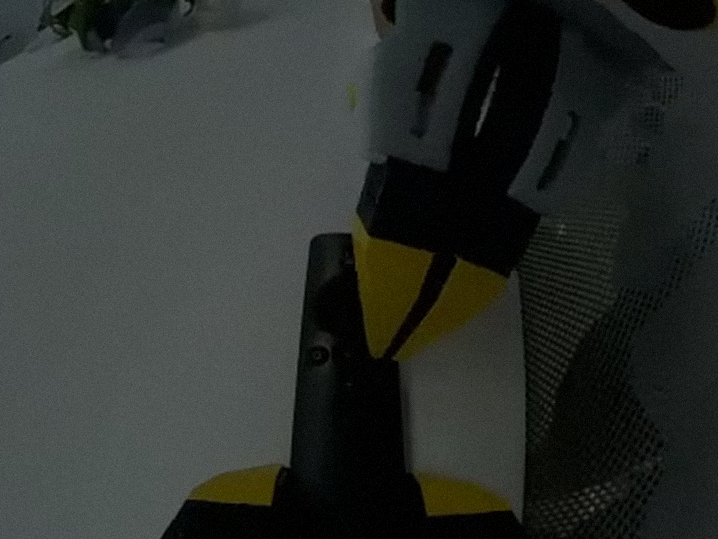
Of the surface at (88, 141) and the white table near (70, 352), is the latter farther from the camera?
No.
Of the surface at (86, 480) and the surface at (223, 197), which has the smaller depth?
surface at (86, 480)
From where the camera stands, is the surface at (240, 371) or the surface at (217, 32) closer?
surface at (240, 371)
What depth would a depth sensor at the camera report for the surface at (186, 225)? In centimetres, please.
20.3
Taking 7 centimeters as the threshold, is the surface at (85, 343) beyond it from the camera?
Yes.
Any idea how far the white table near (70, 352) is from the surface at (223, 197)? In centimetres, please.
12.4
